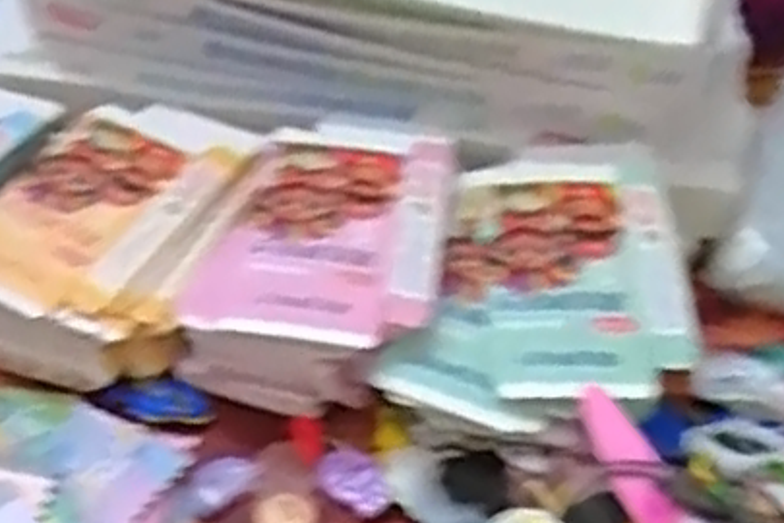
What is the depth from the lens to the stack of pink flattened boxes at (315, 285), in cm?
51.5
